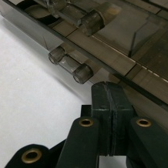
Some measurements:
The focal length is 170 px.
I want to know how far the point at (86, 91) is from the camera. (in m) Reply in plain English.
Looks like 0.124 m.

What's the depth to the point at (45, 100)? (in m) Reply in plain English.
Close to 0.124 m.

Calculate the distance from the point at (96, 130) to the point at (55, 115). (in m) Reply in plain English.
Straight line: 0.061 m.

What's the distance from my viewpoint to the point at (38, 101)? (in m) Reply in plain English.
Somewhere near 0.124 m.

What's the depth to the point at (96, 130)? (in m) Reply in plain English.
Somewhere near 0.062 m.

